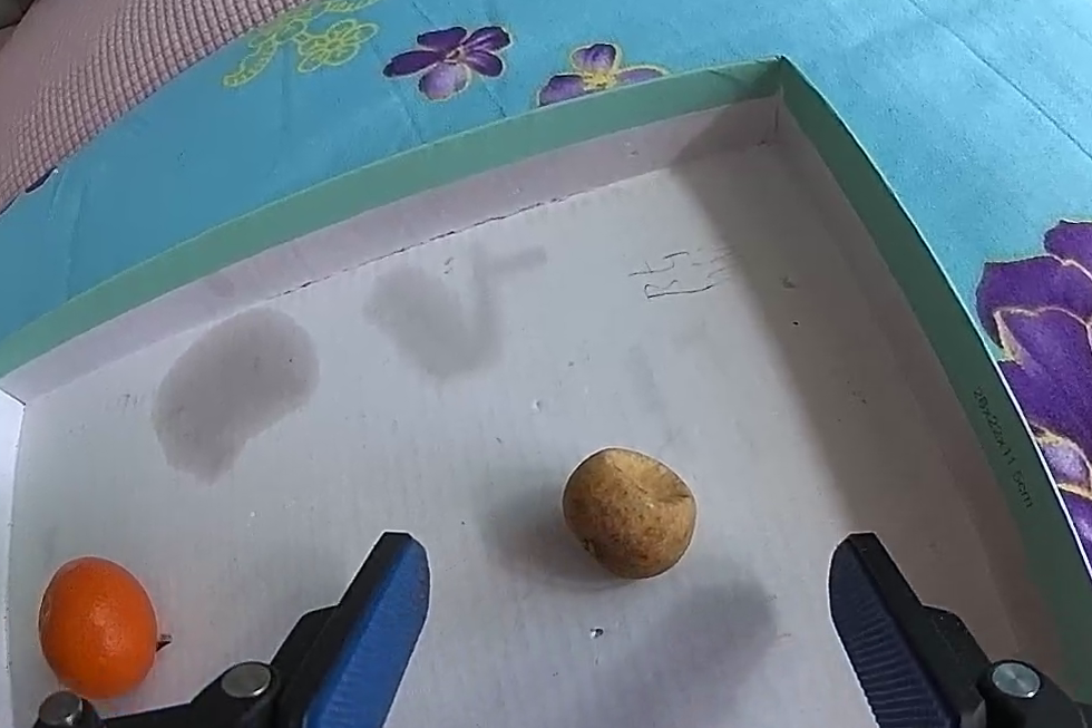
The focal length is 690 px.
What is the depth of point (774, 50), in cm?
20.9
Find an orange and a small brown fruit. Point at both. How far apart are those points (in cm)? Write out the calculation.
Orange: at (98, 619), depth ≈ 11.7 cm
Small brown fruit: at (630, 507), depth ≈ 12.4 cm
Gap in the image plane ≈ 12.8 cm
Depth gap = 12.4 - 11.7 = 0.7 cm
Straight-line distance = √(gap in the image plane² + depth gap²) = √(12.8² + 0.7²) = 12.8 cm
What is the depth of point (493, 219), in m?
0.19
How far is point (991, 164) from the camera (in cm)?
17.4
